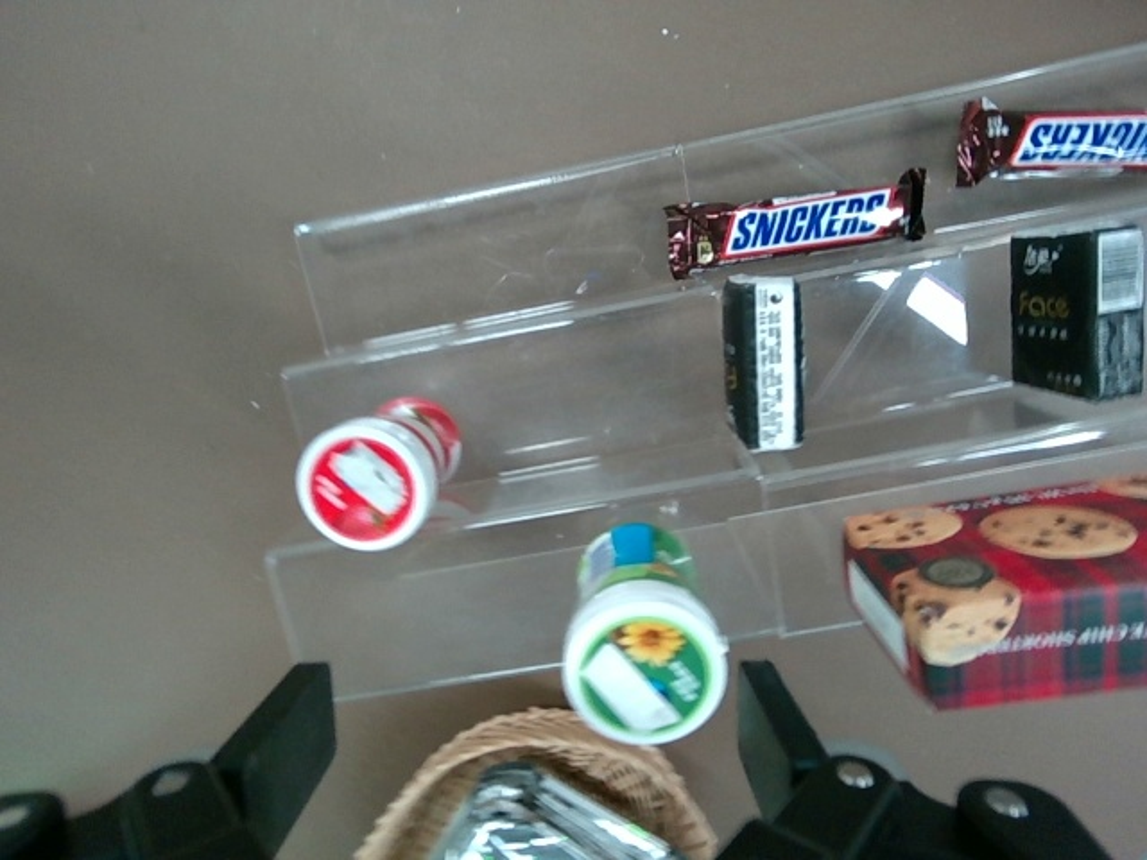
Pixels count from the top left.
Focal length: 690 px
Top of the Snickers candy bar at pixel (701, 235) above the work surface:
5 centimetres.
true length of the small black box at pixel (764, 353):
8 centimetres.
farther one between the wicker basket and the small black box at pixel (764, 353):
The wicker basket.
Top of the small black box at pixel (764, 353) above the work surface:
14 centimetres.
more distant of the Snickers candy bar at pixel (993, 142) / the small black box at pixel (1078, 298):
The Snickers candy bar.
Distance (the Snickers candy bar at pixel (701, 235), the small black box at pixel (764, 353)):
12 centimetres.
